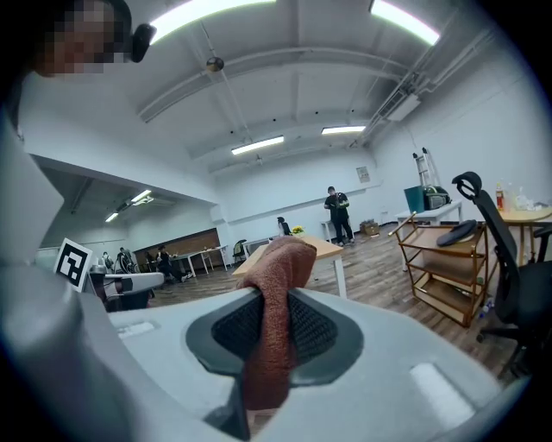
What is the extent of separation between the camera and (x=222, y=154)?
3.29m

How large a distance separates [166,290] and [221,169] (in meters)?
3.83

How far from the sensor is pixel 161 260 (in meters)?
3.24

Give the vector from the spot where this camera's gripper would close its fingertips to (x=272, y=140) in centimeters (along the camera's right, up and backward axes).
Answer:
(-8.6, 185.1, -246.5)

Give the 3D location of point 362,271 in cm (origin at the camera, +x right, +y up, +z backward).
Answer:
(131.3, -75.3, -172.5)

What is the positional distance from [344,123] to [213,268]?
19.696ft

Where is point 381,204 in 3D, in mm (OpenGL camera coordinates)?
(3776, 664, -3952)

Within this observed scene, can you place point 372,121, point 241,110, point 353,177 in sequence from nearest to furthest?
point 241,110 < point 372,121 < point 353,177

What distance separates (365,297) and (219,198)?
4.35 m

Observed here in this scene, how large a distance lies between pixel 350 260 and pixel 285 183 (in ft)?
9.52

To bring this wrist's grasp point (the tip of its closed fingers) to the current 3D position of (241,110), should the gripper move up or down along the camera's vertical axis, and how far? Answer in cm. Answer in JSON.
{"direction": "up", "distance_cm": 238.1}

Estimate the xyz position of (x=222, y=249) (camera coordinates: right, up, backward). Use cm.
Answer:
(-171.9, -85.6, -384.1)

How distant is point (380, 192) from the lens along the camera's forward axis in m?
3.94

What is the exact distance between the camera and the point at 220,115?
6.927 ft

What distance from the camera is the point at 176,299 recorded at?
203.3 cm

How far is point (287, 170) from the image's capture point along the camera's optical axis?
402.7cm

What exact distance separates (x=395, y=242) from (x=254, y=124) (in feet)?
13.81

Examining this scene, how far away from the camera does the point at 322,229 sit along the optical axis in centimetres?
412.8

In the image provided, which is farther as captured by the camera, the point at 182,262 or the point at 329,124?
the point at 182,262

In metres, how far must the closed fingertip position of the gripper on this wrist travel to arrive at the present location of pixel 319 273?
2.34

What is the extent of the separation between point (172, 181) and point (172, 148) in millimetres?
813

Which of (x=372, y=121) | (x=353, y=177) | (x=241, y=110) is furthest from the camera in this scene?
(x=353, y=177)

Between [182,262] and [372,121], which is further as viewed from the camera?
[182,262]

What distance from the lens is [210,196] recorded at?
137.70 inches

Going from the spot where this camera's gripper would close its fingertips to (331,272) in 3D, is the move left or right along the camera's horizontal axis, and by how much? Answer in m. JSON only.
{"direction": "right", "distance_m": 0.935}

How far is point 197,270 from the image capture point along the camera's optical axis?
4.24 metres

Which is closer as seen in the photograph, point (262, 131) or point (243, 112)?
point (243, 112)
